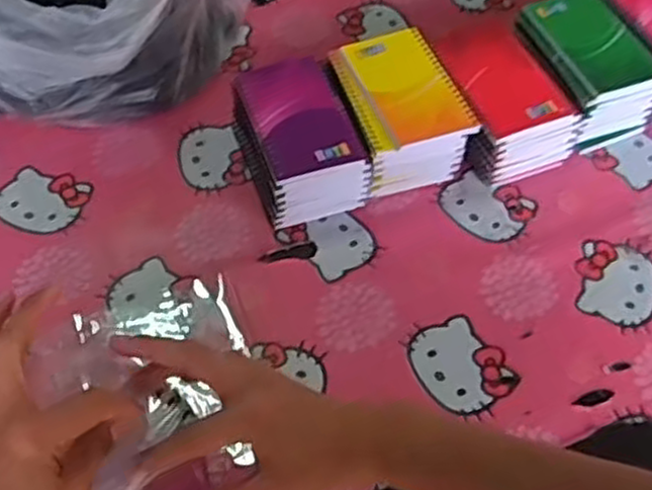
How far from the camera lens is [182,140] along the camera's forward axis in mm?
763

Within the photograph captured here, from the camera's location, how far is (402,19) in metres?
0.881

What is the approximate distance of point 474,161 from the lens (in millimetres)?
764

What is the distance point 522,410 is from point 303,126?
297 millimetres

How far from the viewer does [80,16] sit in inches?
24.39

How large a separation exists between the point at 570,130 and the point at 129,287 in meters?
0.436

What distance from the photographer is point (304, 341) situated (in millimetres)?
655

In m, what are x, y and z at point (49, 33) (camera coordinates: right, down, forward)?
(-0.240, -0.182, 0.634)

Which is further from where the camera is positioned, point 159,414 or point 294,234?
point 294,234

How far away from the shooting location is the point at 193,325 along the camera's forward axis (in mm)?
651

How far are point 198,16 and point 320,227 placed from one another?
27.5cm

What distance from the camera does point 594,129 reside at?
76.9 centimetres

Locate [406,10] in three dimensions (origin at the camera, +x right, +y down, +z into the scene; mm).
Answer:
(92, -273, 894)

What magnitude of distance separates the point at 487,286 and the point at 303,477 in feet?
1.015

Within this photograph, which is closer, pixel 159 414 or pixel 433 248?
pixel 159 414

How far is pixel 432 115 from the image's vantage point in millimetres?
700

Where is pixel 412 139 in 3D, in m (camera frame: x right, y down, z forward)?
(0.075, -0.094, 0.685)

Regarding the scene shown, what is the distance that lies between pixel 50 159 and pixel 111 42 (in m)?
0.153

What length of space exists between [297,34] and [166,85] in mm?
180

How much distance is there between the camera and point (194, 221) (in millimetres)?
707
